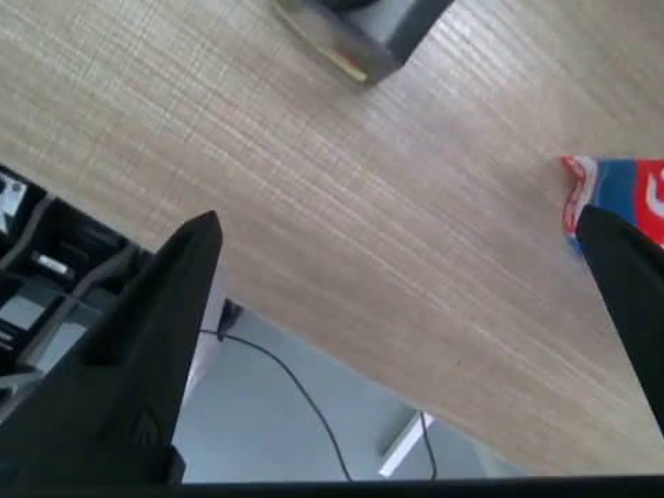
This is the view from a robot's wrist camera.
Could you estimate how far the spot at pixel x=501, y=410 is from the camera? ~276 mm
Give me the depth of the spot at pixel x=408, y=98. ~235 mm
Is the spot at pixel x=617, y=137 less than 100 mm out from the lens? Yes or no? no
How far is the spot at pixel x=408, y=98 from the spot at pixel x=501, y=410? ~195 mm
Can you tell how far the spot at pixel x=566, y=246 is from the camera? ~255 mm
